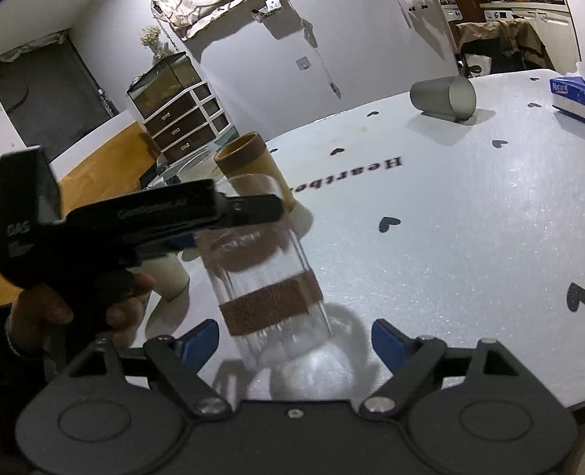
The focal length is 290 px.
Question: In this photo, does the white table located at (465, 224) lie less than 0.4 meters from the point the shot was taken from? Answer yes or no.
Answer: Yes.

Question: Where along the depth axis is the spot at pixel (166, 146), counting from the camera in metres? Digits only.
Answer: 1.27

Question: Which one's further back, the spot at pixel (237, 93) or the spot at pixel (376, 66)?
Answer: spot at pixel (237, 93)

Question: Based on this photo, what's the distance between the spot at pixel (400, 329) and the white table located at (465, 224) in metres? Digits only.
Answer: 0.13

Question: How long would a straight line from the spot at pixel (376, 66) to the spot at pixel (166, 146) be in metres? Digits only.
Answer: 1.04

